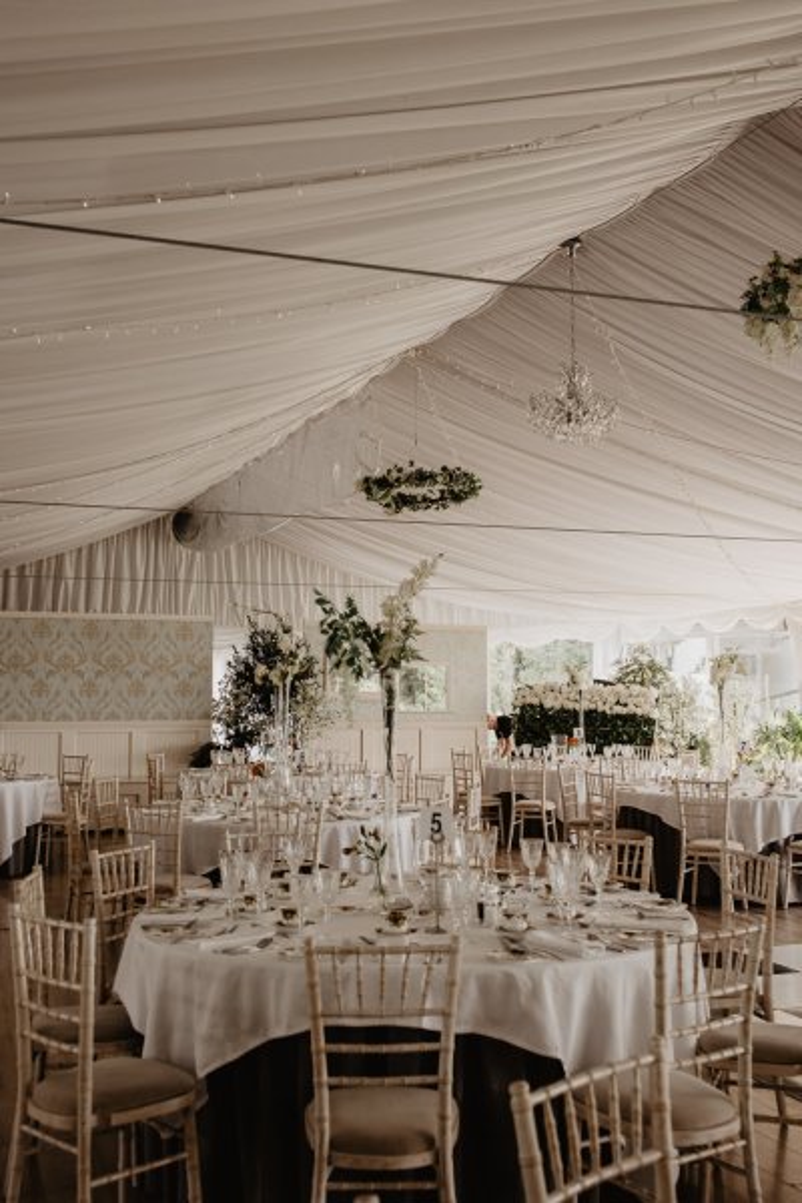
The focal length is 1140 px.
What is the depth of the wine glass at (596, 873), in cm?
461.3
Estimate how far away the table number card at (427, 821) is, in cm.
625.8
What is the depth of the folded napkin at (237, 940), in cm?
393.8
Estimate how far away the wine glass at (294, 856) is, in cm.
463.7
